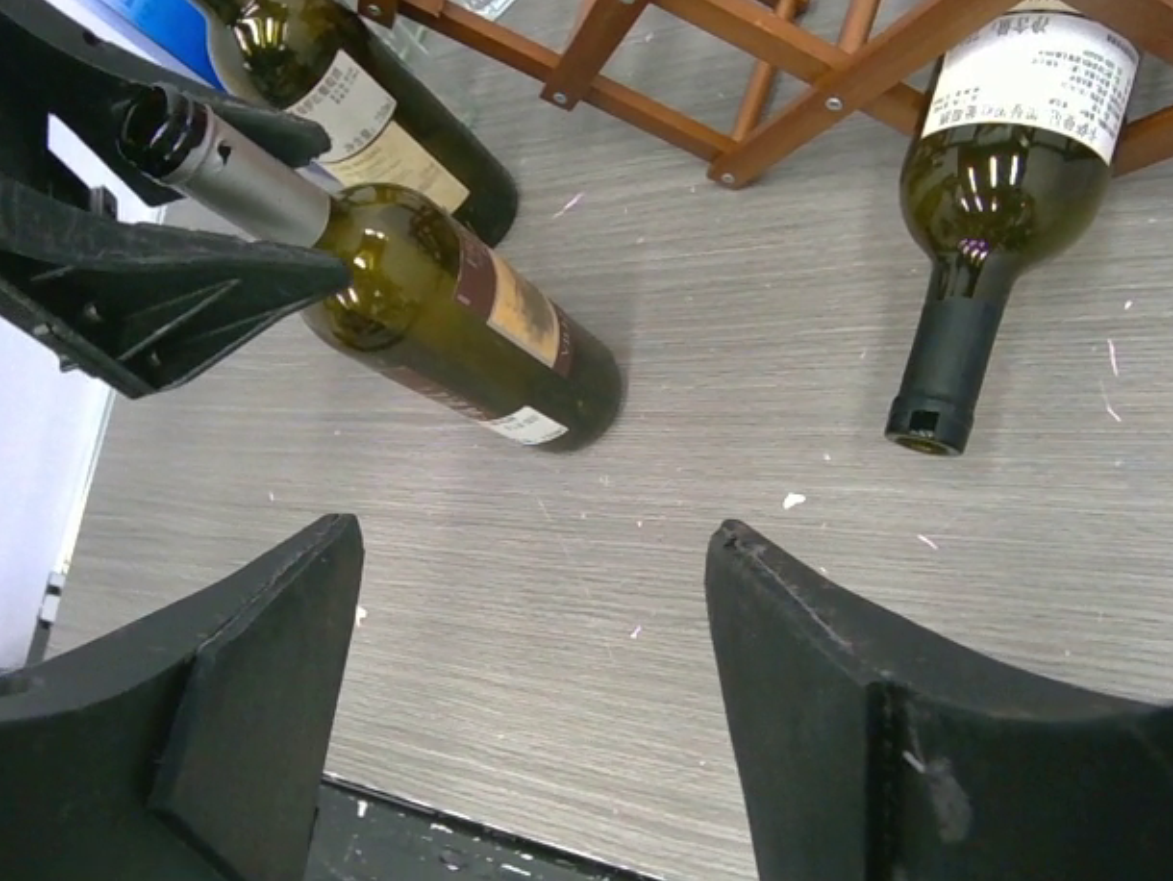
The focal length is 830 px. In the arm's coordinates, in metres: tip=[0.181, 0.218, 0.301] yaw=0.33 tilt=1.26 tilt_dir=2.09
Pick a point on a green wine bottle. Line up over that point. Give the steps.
Green wine bottle: at (1004, 181)
Spot straight below the gripper: (843, 653)
Gap right in the image: about 0.096 m
Gap up in the image: about 0.157 m
Image right, in the arm's axes = (cos(yaw), sin(yaw)) = (cos(0.33), sin(0.33)) = (0.946, 0.324)
Image up, in the arm's axes = (-sin(yaw), cos(yaw)) = (-0.324, 0.946)
Move = gap right * image right + gap up * image up = 0.096 * (0.946, 0.324) + 0.157 * (-0.324, 0.946) = (0.040, 0.180) m
Target = tip + move = (0.181, 0.218) + (0.040, 0.180) = (0.221, 0.398) m
Distance to move = sqrt(0.040^2 + 0.180^2) = 0.184 m
Lined up before moving (within 0.02 m)? 0.184 >= 0.02, so no
